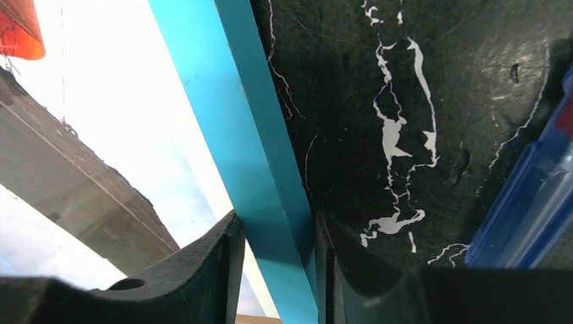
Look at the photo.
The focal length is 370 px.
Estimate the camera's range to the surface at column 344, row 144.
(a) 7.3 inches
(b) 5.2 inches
b
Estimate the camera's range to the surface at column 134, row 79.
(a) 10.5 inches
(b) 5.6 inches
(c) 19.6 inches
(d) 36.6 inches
b
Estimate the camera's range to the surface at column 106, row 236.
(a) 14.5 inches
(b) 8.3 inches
b
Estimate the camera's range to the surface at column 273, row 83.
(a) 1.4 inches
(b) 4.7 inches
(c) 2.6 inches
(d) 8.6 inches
b
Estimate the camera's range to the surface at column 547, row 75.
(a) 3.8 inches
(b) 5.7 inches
a
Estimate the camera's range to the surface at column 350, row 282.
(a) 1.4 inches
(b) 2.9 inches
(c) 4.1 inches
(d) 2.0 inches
b
